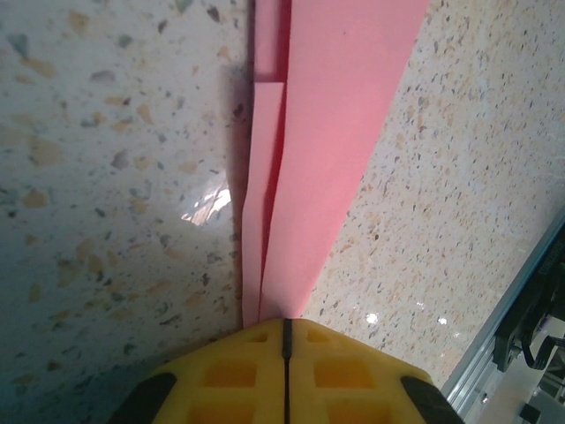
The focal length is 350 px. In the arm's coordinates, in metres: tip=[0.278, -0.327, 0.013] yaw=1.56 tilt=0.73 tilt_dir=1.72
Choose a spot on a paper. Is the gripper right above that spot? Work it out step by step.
Paper: pixel (350, 49)
Spot straight below the gripper: (280, 332)
Error right in the picture ≈ 0.016 m
Error up in the picture ≈ 0.072 m
Picture right, in the arm's axes = (cos(yaw), sin(yaw)) = (cos(1.56), sin(1.56)) = (0.011, 1.000)
Picture up, in the arm's axes = (-sin(yaw), cos(yaw)) = (-1.000, 0.011)
Move = error right × picture right + error up × picture up = 0.016 × (0.011, 1.000) + 0.072 × (-1.000, 0.011) = (-0.072, 0.017) m
New position = tip + move = (0.278, -0.327) + (-0.072, 0.017) = (0.206, -0.310) m
Distance to move = √((-0.072)² + 0.017²) = 0.074 m
Lined up (within 0.02 m)? 0.074 ≥ 0.02, so no
